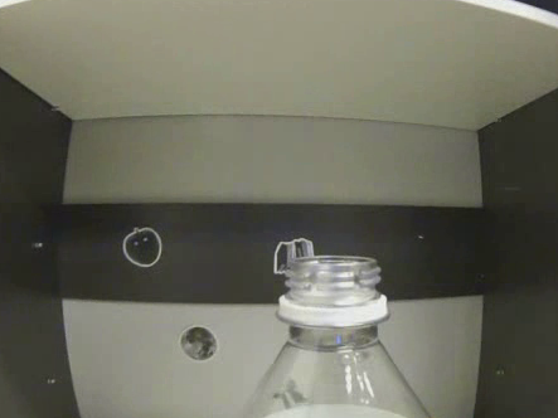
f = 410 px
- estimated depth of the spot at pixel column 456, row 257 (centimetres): 43.3
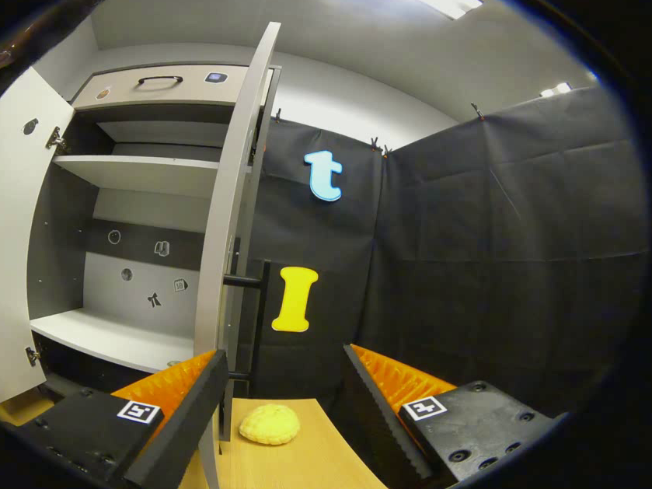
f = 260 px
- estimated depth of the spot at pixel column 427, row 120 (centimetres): 225.2
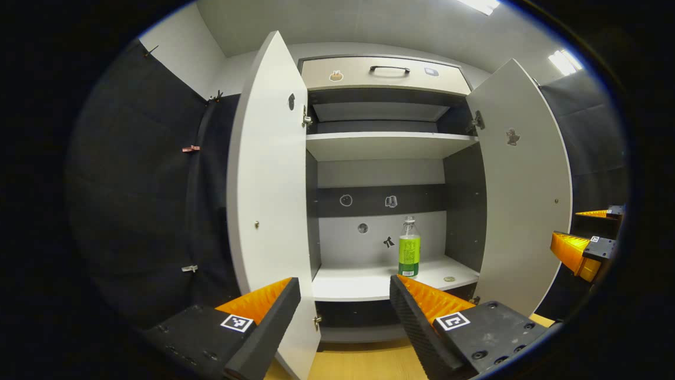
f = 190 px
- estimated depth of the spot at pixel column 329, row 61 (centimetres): 44.2
